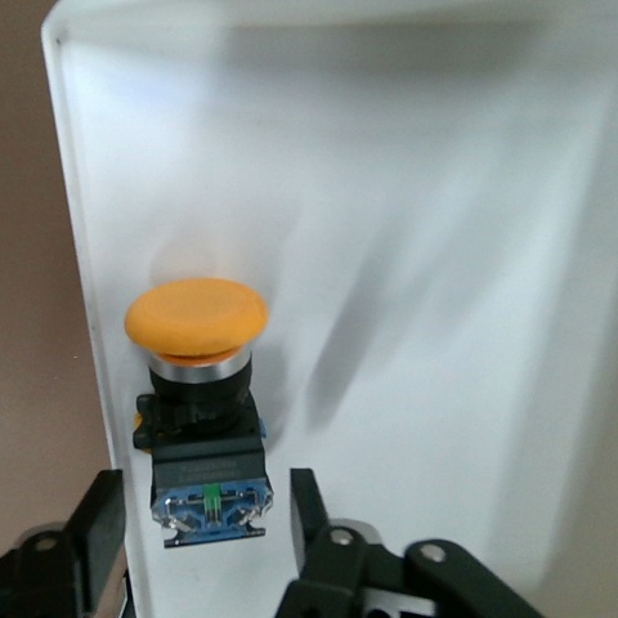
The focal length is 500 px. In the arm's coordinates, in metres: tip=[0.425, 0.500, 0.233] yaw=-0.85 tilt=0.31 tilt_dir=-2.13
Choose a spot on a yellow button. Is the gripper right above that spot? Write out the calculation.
Yellow button: at (197, 316)
Where the gripper would land: (199, 390)
Error right in the picture ≈ 0.002 m
Error up in the picture ≈ 0.031 m
Picture right, in the arm's axes = (cos(yaw), sin(yaw)) = (cos(-0.85), sin(-0.85)) = (0.660, -0.751)
Picture up, in the arm's axes = (-sin(yaw), cos(yaw)) = (0.751, 0.660)
Move = error right · picture right + error up · picture up = 0.002 · (0.660, -0.751) + 0.031 · (0.751, 0.660) = (0.025, 0.019) m
Target = tip + move = (0.425, 0.500) + (0.025, 0.019) = (0.450, 0.519) m
Length of the move = √(0.025² + 0.019²) = 0.031 m
Lined up (within 0.02 m)? 0.031 ≥ 0.02, so no
